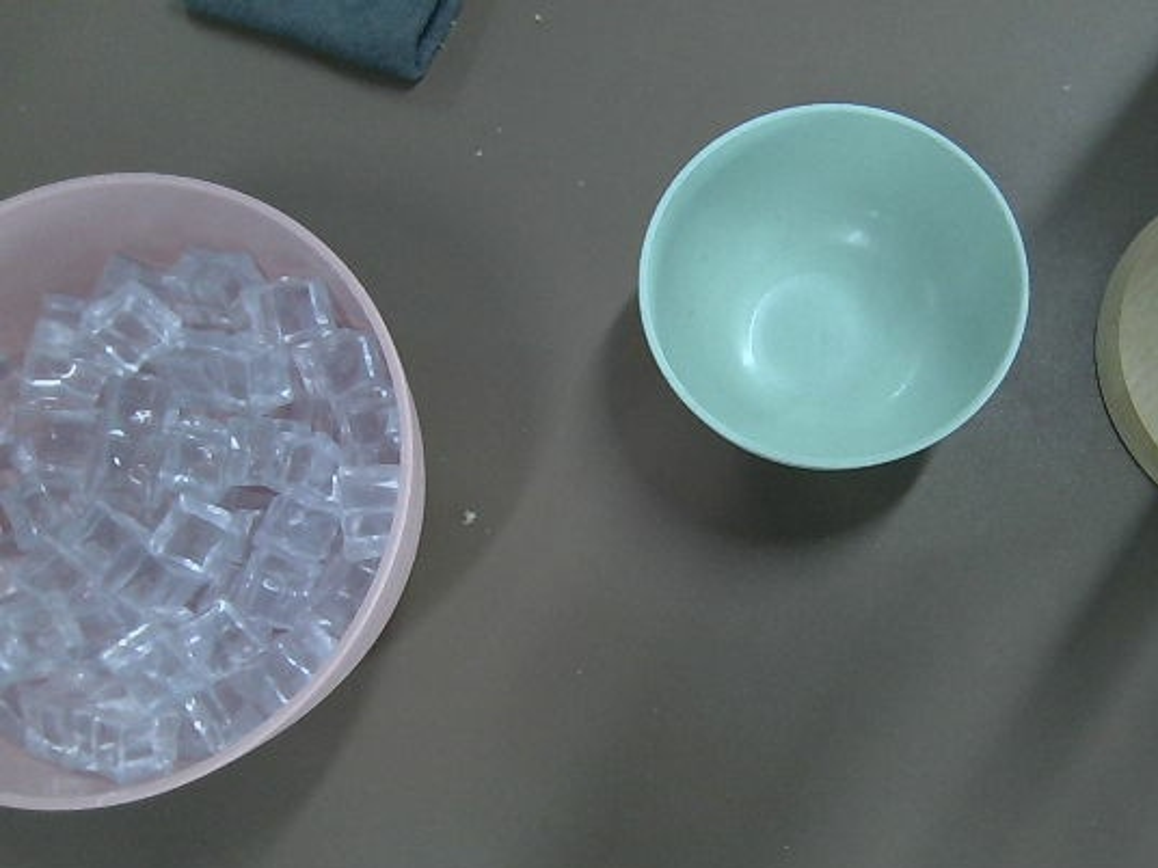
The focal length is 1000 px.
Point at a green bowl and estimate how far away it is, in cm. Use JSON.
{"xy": [835, 324], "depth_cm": 39.6}
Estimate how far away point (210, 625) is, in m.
0.33
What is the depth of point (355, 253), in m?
0.42
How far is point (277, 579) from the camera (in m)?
0.34
